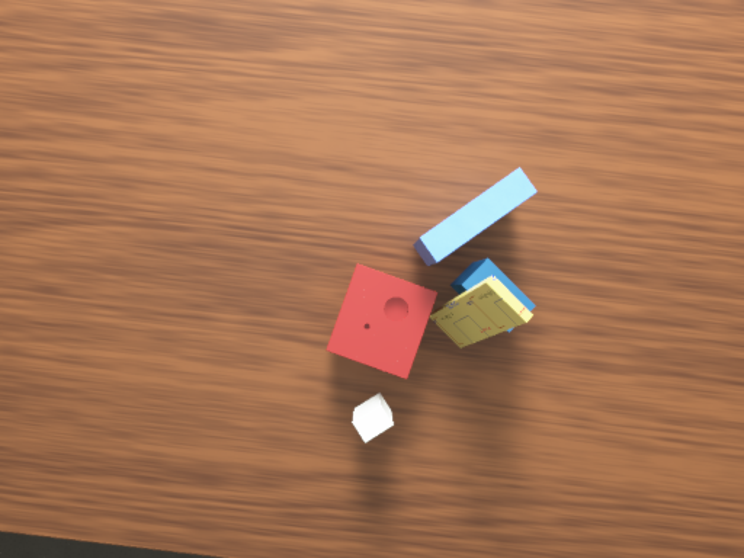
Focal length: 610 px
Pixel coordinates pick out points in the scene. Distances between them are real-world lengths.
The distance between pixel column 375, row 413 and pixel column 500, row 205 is 22.7 centimeters.
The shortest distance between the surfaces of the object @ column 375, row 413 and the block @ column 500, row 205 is 14.5 centimeters.
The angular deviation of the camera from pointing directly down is 1 degree.
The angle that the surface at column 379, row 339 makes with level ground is 0 degrees.
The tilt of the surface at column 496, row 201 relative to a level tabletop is 0 degrees.
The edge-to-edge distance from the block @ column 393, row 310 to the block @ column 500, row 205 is 2.5 centimeters.
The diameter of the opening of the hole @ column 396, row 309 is 2.4 centimeters.
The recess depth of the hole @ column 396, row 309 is 0.6 centimeters.
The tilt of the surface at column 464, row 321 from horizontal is 71 degrees.
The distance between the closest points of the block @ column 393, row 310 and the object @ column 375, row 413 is 2.9 centimeters.
